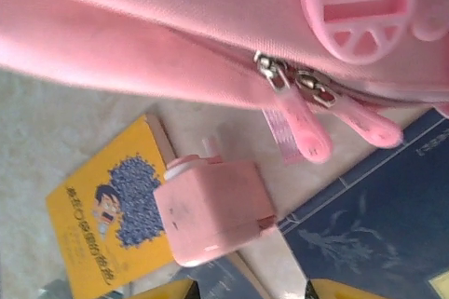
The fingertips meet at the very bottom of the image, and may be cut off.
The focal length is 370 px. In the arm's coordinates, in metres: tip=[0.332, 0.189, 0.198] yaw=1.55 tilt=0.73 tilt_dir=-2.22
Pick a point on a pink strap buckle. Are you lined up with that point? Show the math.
Pink strap buckle: pixel (358, 1)
Going straight down, the gripper lands at: (410, 201)
Gap right in the picture ≈ 0.015 m (as if seen from straight overhead; perspective puts the point's pixel left of the landing spot)
Gap up in the picture ≈ 0.079 m
Picture right, in the arm's axes = (cos(yaw), sin(yaw)) = (cos(1.55), sin(1.55)) = (0.021, 1.000)
Picture up, in the arm's axes = (-sin(yaw), cos(yaw)) = (-1.000, 0.021)
Move = gap right × picture right + gap up × picture up = 0.015 × (0.021, 1.000) + 0.079 × (-1.000, 0.021) = (-0.079, 0.017) m
Target = tip + move = (0.332, 0.189) + (-0.079, 0.017) = (0.253, 0.206) m
Length of the move = √((-0.079)² + 0.017²) = 0.081 m
Lined up (within 0.02 m)? 0.081 ≥ 0.02, so no
